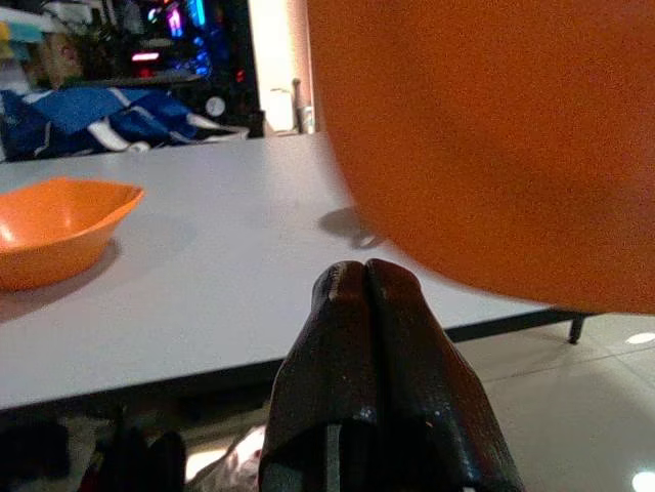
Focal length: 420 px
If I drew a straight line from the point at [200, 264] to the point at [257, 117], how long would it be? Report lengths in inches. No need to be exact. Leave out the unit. 35
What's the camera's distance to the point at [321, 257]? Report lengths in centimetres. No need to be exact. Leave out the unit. 36
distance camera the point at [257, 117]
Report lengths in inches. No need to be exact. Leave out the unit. 46
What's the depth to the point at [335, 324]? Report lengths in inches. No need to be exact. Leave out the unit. 3
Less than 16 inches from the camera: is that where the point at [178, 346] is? Yep
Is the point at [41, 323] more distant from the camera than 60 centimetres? Nope
